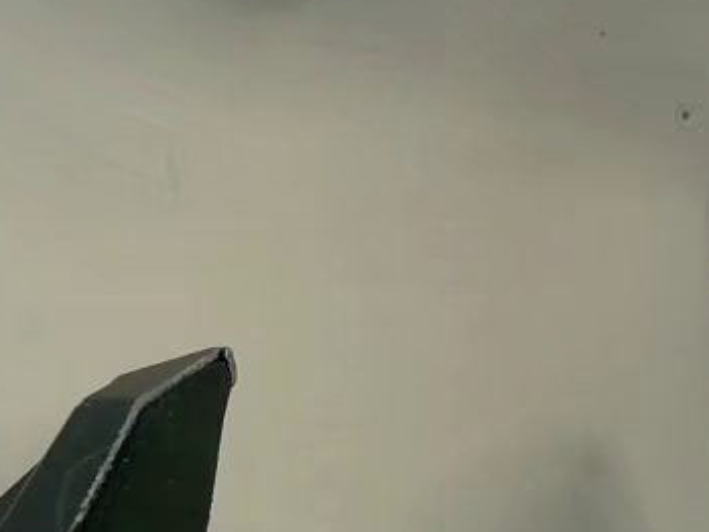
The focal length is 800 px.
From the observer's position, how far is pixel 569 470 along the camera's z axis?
0.131 m

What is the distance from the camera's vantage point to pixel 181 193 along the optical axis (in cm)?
16.4

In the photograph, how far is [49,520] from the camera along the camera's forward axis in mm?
64

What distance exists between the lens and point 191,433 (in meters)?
0.087

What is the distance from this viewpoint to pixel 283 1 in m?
0.202

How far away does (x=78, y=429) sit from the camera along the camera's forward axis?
0.242ft
